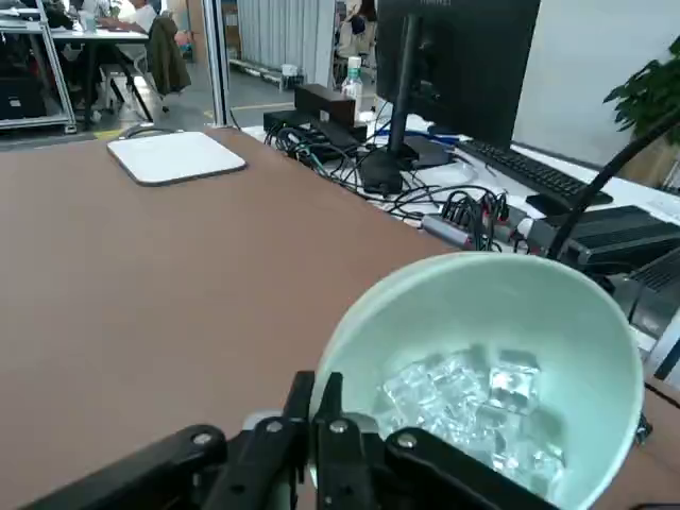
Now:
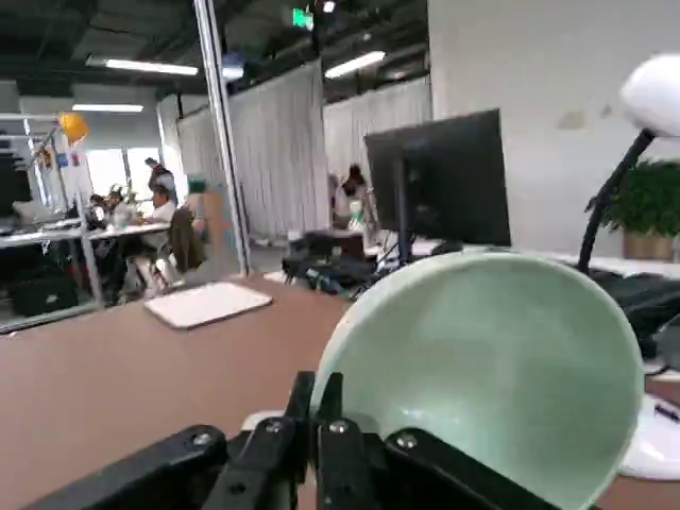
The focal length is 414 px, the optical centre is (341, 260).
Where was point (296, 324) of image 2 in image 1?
[267, 200]
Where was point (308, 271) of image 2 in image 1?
[289, 136]
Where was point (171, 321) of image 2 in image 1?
[135, 174]
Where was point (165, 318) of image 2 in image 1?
[128, 168]
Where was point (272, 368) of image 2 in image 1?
[234, 249]
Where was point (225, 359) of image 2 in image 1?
[188, 231]
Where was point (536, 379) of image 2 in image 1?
hidden
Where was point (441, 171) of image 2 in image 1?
[457, 44]
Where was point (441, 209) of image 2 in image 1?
[446, 90]
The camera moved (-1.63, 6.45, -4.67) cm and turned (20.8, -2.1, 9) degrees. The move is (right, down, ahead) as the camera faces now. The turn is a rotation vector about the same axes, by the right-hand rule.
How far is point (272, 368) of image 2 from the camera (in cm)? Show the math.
Same point in image 1: (234, 249)
Lens distortion: small
Corrected for the turn = (234, 249) rotated by (-20.8, 2.1, -9) degrees = (256, 421)
Shift in y = 421 - 368 = 53 px
Pixels from centre = 421 - 260 = 161 px
Depth = (focal length * move down - pixels from centre * move ahead) / shift = (414 * 6.45 - 161 * (-4.67)) / 53 = (2670.3 - (-751.87)) / 53 = 3422.17 / 53 = 64.6 cm
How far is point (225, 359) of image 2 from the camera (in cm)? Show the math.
Same point in image 1: (188, 231)
Lens distortion: small
Corrected for the turn = (188, 231) rotated by (-20.8, 2.1, -9) degrees = (207, 408)
Shift in y = 408 - 359 = 49 px
Pixels from centre = 408 - 260 = 148 px
Depth = (focal length * move down - pixels from centre * move ahead) / shift = (414 * 6.45 - 148 * (-4.67)) / 49 = (2670.3 - (-691.16)) / 49 = 3361.46 / 49 = 68.6 cm
